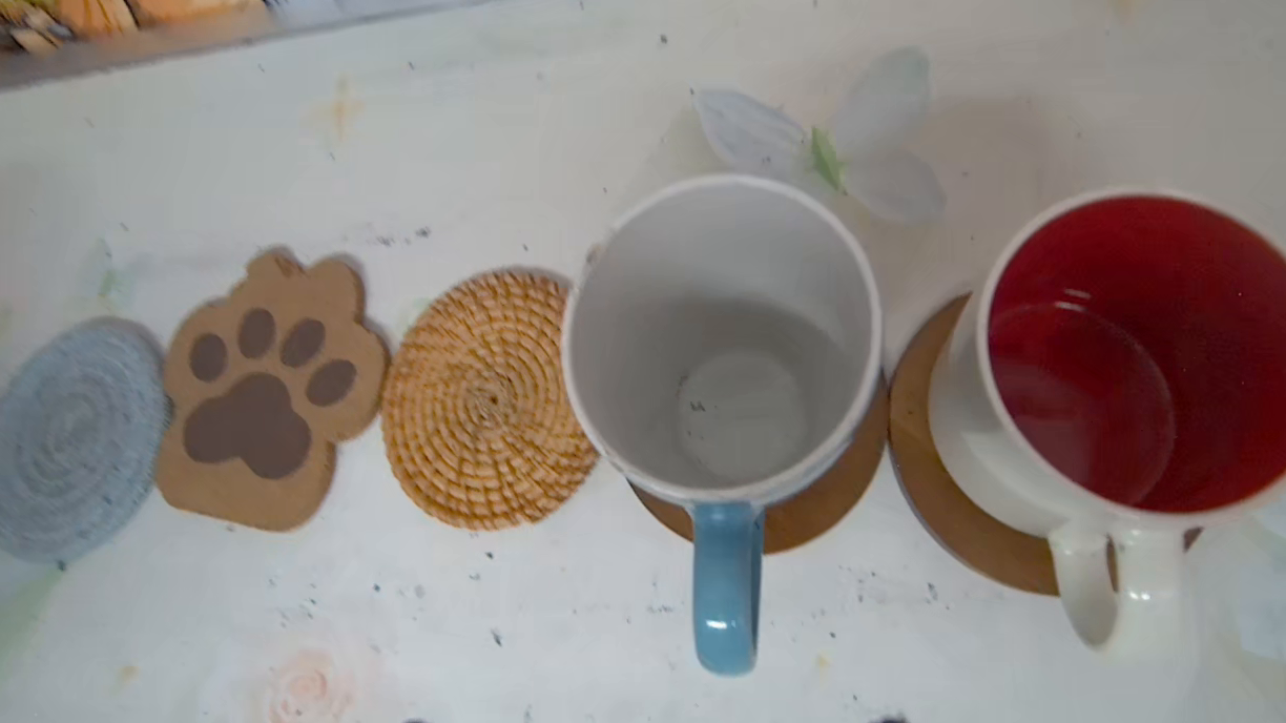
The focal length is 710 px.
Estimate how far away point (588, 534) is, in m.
0.289
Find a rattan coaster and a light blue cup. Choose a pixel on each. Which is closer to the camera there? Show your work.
Rattan coaster: pixel (490, 450), depth ≈ 30.3 cm
Light blue cup: pixel (685, 310), depth ≈ 24.1 cm
Depths: 24.1 < 30.3
Closer to the camera: light blue cup
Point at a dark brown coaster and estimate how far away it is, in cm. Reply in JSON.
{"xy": [805, 516], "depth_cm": 26.8}
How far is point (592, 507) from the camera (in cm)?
29.2
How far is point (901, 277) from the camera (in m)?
0.293
